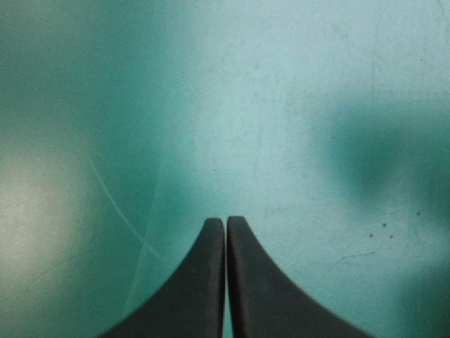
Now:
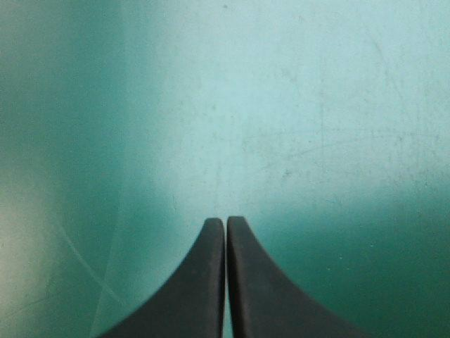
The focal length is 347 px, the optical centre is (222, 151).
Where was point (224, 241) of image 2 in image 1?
on the gripper
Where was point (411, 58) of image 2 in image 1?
out of view
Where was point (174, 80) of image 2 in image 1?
[216, 36]
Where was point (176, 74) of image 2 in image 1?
[218, 29]
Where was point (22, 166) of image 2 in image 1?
[65, 122]
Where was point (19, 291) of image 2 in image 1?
[64, 243]
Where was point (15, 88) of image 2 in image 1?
[57, 42]
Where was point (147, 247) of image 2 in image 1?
[186, 207]
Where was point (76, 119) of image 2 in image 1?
[116, 75]
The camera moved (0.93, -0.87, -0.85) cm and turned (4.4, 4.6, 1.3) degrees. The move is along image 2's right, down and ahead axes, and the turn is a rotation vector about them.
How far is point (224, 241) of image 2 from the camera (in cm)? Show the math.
Same point in image 1: it moves with the camera, so can't triangulate
Depth ≈ 10.0 cm
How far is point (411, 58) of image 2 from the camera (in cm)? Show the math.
Same point in image 1: out of view, so can't triangulate
Depth ≈ 30.9 cm
